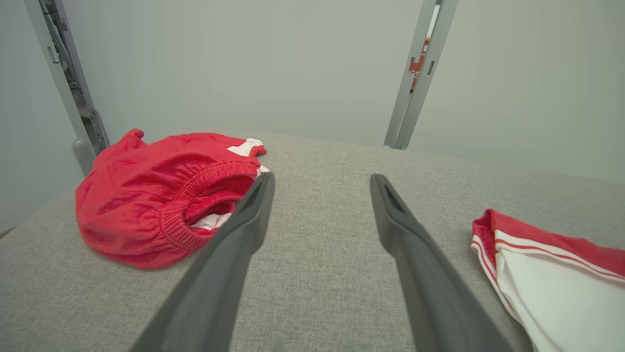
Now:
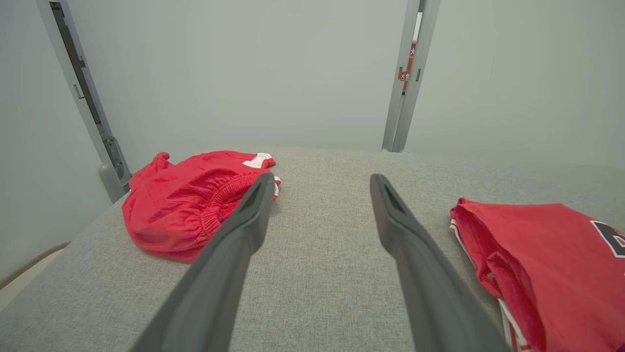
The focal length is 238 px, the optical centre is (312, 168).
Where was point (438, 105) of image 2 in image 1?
[449, 103]
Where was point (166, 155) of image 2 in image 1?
[139, 133]
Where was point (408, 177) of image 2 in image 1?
[418, 179]
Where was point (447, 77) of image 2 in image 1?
[462, 73]
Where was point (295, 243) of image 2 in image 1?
[281, 252]
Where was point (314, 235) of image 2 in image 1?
[305, 244]
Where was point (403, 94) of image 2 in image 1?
[411, 91]
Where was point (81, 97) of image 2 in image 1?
[56, 61]
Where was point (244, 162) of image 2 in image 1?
[230, 148]
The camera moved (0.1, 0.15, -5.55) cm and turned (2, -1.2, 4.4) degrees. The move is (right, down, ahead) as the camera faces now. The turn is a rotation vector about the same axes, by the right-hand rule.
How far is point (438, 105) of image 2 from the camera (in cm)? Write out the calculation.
Match in image 1: (449, 103)
Lens distortion: small
Without the rotation = (449, 103) rotated by (-2, 1.2, -4.4) degrees = (449, 101)
Parallax in x = 449 - 438 = 11 px
Pixels from centre = 449 - 312 = 137 px
Depth = (focal length × move right - pixels from centre × move ahead) / parallax = (238 × 0.1 - 137 × (-5.55)) / 11 = (23.8 - (-760.35)) / 11 = 784.15 / 11 = 71.3 cm
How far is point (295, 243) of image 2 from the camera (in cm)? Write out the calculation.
Match in image 1: (281, 252)
Lens distortion: small
Without the rotation = (281, 252) rotated by (-2, 1.2, -4.4) degrees = (293, 263)
Parallax in y = 263 - 243 = 20 px
Pixels from centre = 263 - 168 = 95 px
Depth = (focal length × move down - pixels from centre × move ahead) / parallax = (238 × 0.15 - 95 × (-5.55)) / 20 = (35.7 - (-527.25)) / 20 = 562.95 / 20 = 28.1 cm
